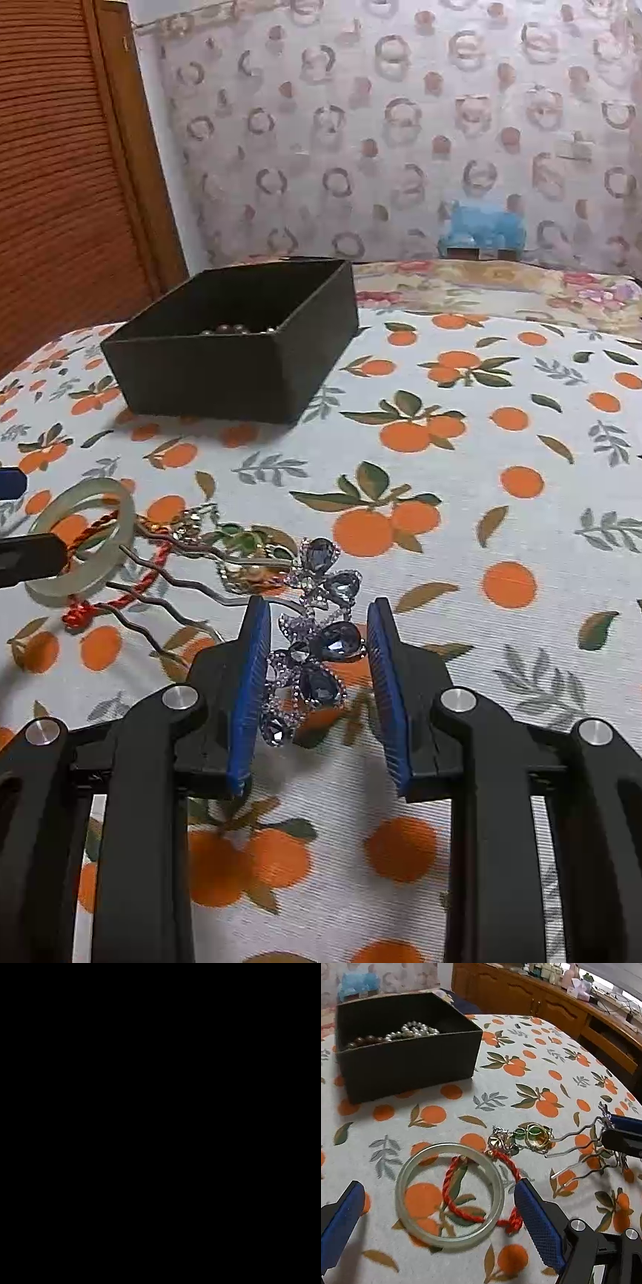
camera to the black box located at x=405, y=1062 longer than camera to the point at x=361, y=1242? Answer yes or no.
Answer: Yes
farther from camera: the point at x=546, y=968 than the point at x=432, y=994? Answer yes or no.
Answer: Yes
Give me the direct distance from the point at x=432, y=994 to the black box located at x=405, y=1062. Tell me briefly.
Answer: Best guess: 5.4 inches.
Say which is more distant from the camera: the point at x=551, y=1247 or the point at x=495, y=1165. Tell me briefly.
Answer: I think the point at x=495, y=1165.
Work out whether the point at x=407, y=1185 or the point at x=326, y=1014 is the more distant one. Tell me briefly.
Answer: Probably the point at x=326, y=1014.
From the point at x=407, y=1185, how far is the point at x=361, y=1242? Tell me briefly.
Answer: Approximately 2.0 inches.
